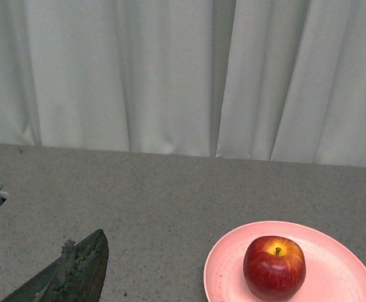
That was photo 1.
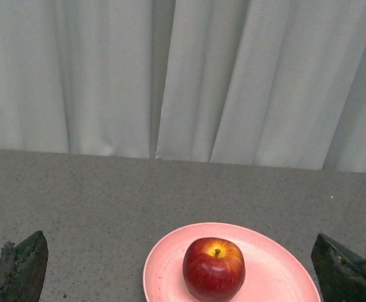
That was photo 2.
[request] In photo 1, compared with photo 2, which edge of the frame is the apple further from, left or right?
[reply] Left.
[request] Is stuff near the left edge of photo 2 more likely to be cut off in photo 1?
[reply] No.
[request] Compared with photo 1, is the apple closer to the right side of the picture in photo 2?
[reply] No.
